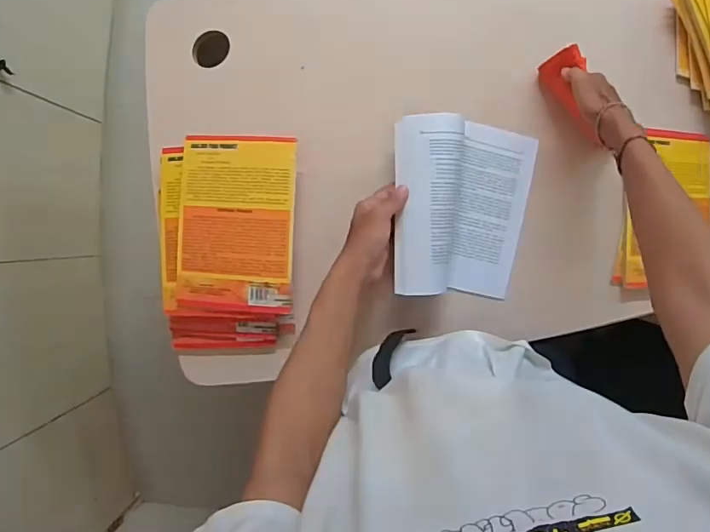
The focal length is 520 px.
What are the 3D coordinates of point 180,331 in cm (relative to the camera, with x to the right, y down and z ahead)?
(-24.9, 9.8, 71.5)

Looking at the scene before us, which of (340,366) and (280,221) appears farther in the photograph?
(280,221)

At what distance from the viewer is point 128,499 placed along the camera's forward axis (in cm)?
145.1

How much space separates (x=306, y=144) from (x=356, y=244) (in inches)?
8.15

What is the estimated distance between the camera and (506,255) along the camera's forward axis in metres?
0.711

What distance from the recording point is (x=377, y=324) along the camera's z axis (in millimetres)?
737

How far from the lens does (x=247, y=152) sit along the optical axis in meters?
0.675

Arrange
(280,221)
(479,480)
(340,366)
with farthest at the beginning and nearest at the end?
(280,221) > (340,366) > (479,480)

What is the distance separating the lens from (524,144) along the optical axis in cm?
69.2

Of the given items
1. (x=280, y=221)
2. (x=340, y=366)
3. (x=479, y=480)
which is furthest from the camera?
(x=280, y=221)

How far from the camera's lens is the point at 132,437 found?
1564 mm

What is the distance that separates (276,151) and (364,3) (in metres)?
0.254

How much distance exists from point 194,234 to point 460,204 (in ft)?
1.185

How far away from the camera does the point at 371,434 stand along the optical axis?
1.319ft

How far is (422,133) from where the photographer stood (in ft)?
2.155

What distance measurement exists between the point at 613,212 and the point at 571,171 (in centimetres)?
8.9

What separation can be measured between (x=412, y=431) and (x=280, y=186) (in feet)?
1.311

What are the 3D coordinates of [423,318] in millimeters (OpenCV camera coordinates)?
(96, 76, 740)

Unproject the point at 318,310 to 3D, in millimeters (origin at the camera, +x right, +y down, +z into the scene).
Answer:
(-40, 49, 566)

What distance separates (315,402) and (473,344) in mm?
218

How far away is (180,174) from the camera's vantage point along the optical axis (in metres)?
0.686
